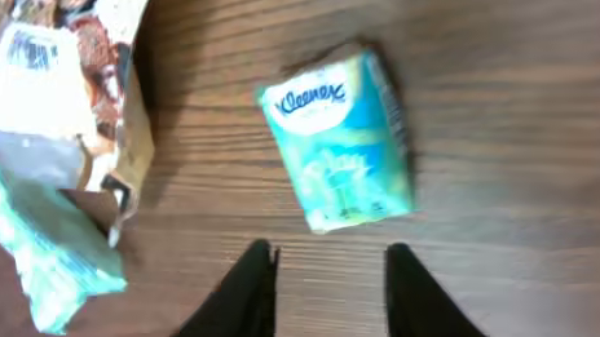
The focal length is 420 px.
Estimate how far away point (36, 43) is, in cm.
15.3
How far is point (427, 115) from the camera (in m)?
0.193
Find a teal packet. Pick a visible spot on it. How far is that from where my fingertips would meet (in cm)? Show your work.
Where the fingertips would meet: at (340, 263), depth ≈ 9.5 cm
Teal packet: at (332, 110), depth ≈ 17.1 cm
Ahead = object depth − fingertip depth = 17.1 − 9.5 = 7.6 cm
Right of the fingertips ≈ -0.3 cm
Down from the fingertips ≈ -3.4 cm
Straight-line distance = √(ahead² + right² + down²) = √(7.6² + (-0.3)² + (-3.4)²) = 8.3 cm
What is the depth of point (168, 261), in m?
0.264
